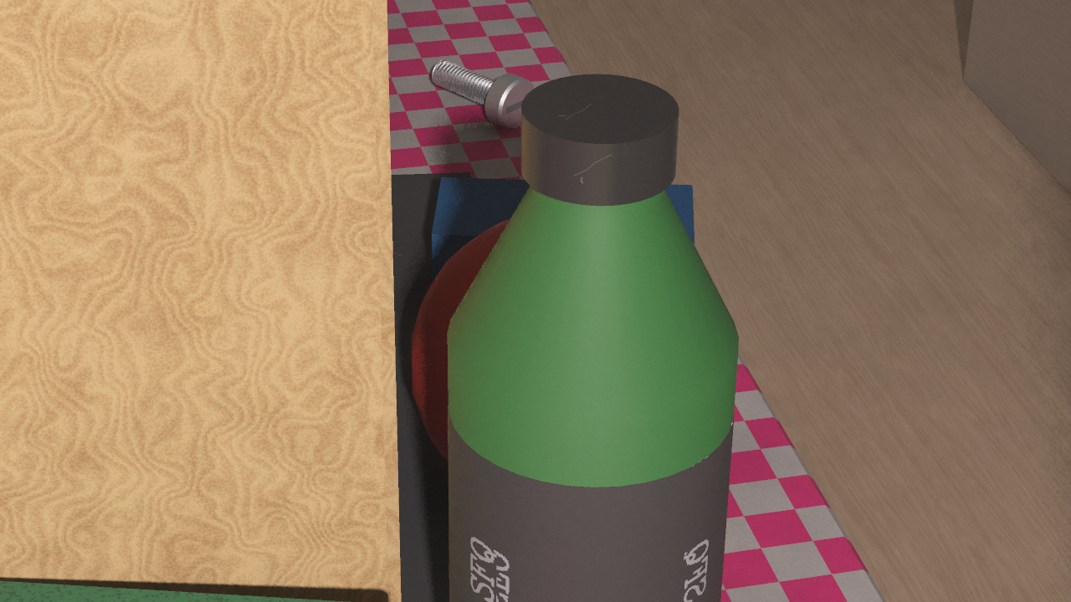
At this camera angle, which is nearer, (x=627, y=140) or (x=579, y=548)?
(x=627, y=140)

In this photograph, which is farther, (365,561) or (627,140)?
(365,561)

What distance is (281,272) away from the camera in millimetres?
494

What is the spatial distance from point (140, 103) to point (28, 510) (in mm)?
110

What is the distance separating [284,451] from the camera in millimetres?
519

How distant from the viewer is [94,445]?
510 mm

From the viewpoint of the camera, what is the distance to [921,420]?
1732 mm

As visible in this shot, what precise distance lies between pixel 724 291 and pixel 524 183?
1.228m

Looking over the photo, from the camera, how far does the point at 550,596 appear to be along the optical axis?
1.453 feet

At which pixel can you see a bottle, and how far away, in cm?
(591, 371), 41.8 cm

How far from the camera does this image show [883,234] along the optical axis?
1987 mm

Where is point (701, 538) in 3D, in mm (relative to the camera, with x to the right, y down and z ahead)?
(34, 48, 447)

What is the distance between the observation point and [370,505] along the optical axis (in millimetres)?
531

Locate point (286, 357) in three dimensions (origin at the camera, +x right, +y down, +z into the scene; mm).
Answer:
(-57, 13, 506)

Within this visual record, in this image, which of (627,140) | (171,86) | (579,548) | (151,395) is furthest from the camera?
(151,395)

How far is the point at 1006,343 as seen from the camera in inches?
72.10

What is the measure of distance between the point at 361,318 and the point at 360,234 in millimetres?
22

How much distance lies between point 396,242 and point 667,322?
0.976 ft
